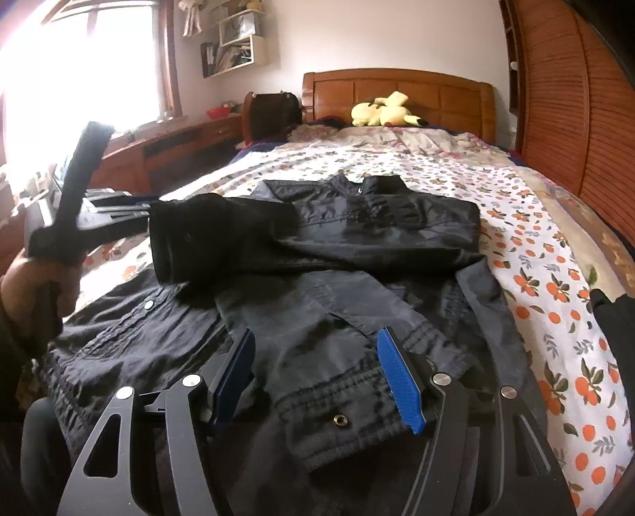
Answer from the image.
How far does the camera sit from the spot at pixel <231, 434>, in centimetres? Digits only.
13.0
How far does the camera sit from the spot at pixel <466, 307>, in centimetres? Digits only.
21.0
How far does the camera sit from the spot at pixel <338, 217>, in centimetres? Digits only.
34.8
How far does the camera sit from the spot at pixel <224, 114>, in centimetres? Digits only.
169.2
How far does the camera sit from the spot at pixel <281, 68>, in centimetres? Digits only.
154.7
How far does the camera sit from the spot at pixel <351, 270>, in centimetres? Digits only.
27.4
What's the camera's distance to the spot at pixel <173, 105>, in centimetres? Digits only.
136.3
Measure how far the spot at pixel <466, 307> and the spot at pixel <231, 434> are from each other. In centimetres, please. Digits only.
23.4
